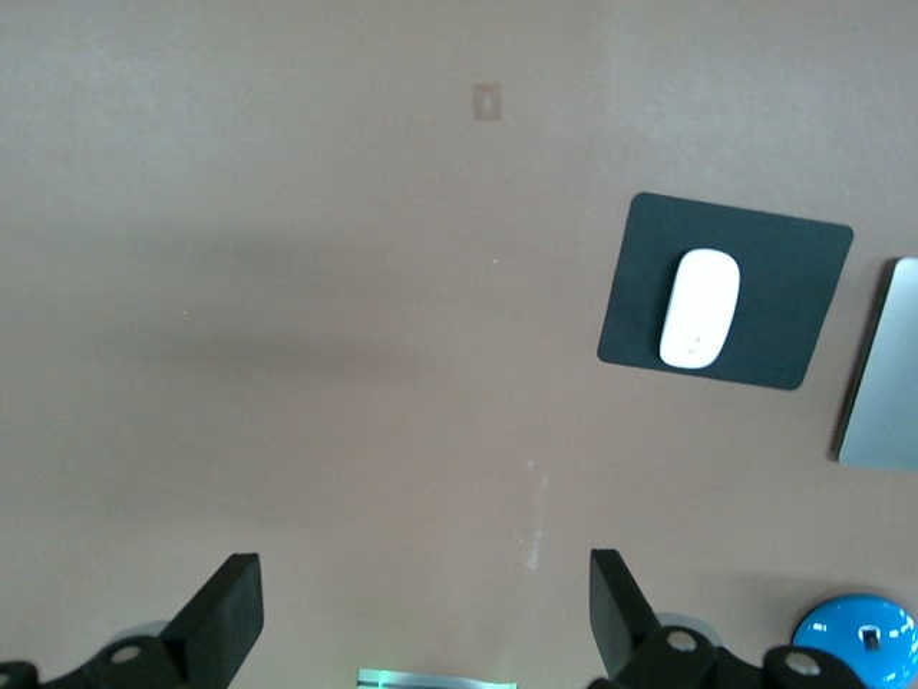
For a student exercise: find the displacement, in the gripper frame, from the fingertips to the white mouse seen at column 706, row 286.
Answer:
8.9 inches to the right, 3.6 inches up, 13.4 inches forward
